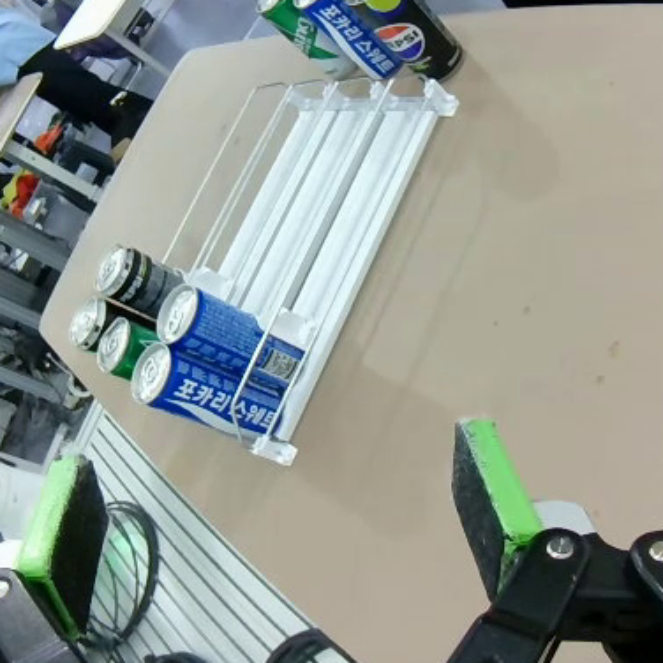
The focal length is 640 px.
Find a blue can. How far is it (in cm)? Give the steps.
Pixel: (187, 387)
Edges: (196, 421), (218, 367)
Apparent size = √((218 - 196)² + (421 - 367)²) = 58 px
Actual size ≈ 4.8 cm
Distance = focal length × actual size / apparent size = 640 × 4.8 / 58 = 53.0 cm
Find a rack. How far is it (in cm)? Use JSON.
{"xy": [290, 235], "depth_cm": 68.1}
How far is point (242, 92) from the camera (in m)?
0.914
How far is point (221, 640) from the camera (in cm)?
70.3
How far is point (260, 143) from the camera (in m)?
0.808
